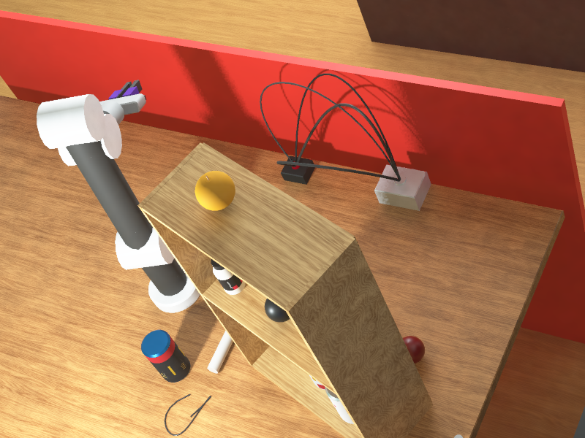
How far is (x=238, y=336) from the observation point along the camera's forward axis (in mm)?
2380

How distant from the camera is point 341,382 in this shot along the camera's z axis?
6.575ft

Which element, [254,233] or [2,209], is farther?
[2,209]

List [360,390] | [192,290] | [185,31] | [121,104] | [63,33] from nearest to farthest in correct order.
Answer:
[360,390]
[121,104]
[192,290]
[63,33]
[185,31]

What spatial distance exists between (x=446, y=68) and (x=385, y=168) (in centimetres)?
124.8

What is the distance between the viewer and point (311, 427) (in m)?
2.35

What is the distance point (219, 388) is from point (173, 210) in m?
0.61

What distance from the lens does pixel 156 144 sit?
2.93 m

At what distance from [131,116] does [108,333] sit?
71.5 centimetres

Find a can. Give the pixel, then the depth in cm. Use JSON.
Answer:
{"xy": [165, 355], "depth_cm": 242.2}

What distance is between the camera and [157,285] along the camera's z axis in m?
2.57

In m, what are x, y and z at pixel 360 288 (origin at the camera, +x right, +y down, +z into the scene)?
(0.111, 0.114, 1.911)

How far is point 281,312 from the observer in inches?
82.79

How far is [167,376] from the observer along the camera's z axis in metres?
2.48

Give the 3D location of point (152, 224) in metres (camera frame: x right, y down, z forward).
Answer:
(-0.246, 0.010, 2.052)

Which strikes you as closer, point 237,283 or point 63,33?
point 237,283

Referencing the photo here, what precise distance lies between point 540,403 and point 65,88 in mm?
1503

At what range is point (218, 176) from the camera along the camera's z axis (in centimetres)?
191.8
